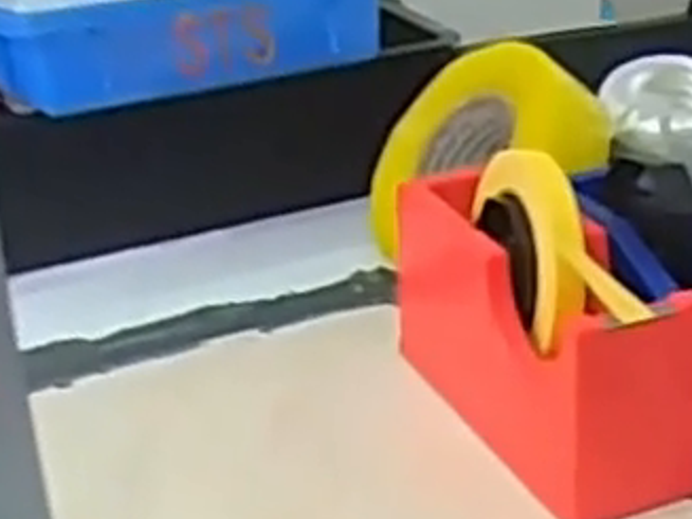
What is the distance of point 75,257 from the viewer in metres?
1.09

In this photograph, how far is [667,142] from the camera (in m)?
0.83

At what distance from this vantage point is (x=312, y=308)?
881 mm

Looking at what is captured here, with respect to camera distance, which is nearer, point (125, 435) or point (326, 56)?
point (125, 435)

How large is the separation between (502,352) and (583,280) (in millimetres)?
58

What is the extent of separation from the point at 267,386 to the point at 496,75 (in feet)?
0.76

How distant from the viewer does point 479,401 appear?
28.81 inches

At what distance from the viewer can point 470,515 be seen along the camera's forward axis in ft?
2.17

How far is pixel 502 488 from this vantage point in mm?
685

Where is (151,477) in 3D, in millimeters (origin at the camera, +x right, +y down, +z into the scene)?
(-91, 104, 708)

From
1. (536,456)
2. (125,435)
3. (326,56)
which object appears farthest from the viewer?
(326,56)

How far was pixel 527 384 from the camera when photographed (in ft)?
2.21

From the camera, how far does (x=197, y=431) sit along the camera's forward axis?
2.477 feet

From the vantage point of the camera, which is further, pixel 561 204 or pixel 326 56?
pixel 326 56

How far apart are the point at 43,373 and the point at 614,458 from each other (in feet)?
1.09

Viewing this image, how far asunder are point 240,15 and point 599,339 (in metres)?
0.39

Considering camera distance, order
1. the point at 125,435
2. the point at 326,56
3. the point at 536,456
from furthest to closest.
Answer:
the point at 326,56 → the point at 125,435 → the point at 536,456

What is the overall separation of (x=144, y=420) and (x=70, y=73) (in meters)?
0.23

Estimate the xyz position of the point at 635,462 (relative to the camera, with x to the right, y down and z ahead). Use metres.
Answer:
(0.131, 0.092, 0.645)

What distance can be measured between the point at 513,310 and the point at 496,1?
1.82m

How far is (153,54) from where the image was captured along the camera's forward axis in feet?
2.96

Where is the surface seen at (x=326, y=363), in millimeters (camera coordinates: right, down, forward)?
(-10, 58, 821)
